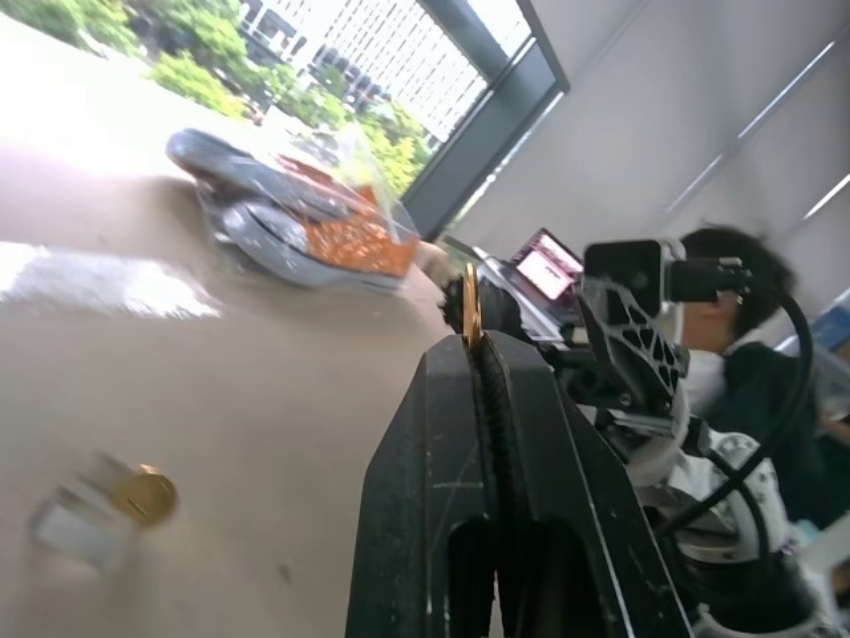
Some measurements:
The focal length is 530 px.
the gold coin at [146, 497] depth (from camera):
20 cm
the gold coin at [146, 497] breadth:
2 cm
